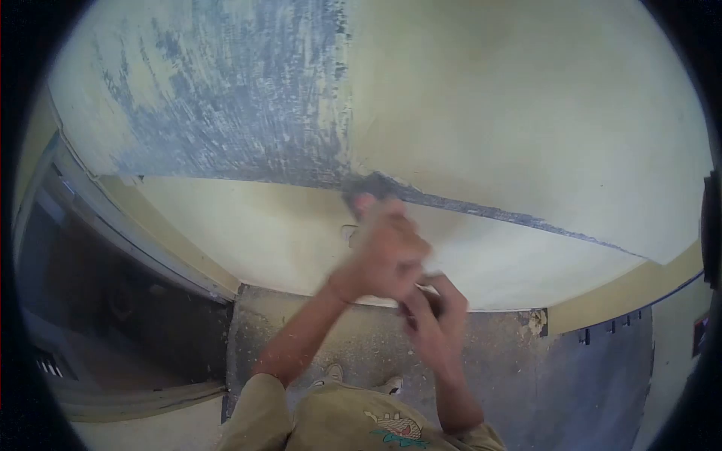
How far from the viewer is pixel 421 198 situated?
281 millimetres

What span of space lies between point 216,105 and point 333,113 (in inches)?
4.77

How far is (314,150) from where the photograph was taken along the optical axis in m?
0.224

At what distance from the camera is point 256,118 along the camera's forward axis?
0.186m

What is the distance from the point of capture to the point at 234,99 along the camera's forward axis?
0.163 meters

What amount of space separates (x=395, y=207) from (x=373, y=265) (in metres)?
0.066

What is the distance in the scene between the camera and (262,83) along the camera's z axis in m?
0.152

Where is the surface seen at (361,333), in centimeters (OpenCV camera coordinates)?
(-3.7, 65.8, 136.6)

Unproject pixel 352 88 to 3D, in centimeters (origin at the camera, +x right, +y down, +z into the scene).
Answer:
(-1.2, -11.1, 15.8)

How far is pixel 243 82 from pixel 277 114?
0.154 feet

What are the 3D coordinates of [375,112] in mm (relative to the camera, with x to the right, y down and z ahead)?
(7, -99, 179)

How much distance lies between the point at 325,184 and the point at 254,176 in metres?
0.095

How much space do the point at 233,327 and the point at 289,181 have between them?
1.457 m

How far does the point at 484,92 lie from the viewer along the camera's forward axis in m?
0.154

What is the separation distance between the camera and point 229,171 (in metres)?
0.260

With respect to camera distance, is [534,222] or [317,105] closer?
[317,105]

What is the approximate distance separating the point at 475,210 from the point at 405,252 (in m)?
0.127

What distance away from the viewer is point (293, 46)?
124 mm

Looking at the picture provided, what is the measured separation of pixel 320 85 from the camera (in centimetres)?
15.6
